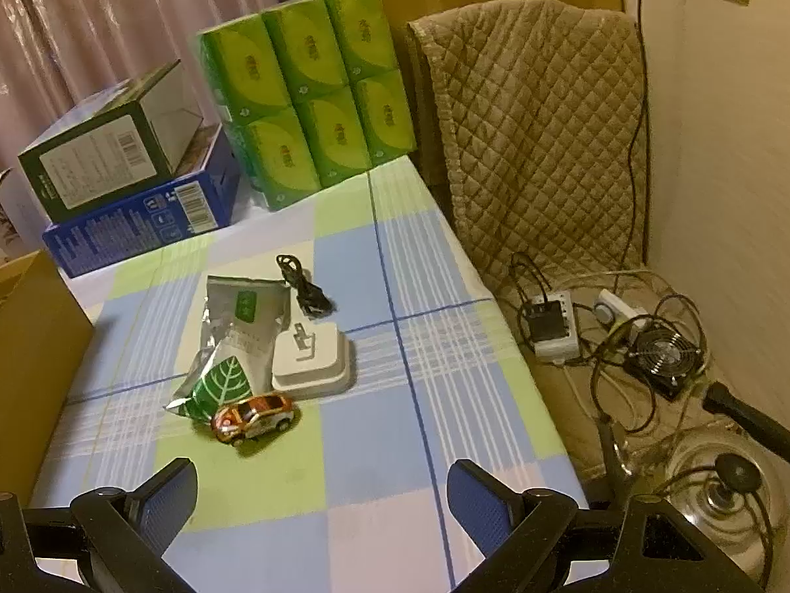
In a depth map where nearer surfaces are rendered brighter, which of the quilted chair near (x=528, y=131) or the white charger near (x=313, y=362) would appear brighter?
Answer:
the white charger
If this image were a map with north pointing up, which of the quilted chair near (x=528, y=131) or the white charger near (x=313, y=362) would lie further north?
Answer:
the quilted chair
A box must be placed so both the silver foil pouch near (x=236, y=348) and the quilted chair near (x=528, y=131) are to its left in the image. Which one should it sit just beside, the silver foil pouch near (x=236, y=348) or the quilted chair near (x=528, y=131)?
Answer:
the quilted chair
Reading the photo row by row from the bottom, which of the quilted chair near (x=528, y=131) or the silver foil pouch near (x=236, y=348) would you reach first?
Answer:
the silver foil pouch
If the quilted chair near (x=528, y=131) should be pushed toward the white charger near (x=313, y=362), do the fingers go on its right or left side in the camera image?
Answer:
right
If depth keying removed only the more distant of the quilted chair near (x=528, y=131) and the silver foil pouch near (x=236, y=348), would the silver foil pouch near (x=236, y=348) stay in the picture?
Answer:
yes
